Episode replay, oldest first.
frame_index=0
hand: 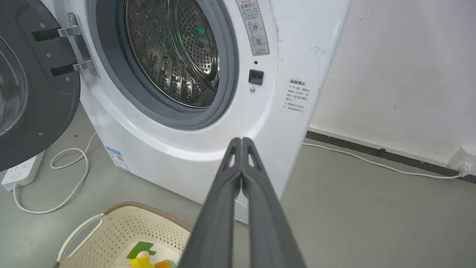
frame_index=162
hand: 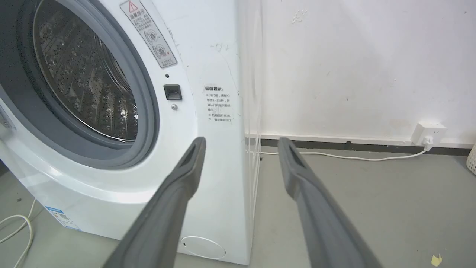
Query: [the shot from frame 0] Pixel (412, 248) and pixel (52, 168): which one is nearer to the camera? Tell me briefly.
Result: Pixel (412, 248) is nearer the lens.
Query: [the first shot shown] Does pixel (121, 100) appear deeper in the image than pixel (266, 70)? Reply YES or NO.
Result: YES
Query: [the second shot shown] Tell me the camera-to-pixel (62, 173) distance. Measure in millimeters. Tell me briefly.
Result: The depth is 385 millimetres.
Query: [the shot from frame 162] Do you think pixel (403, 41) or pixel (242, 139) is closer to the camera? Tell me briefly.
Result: It's pixel (242, 139).
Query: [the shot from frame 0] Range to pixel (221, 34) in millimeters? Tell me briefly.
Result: The depth is 280 millimetres.
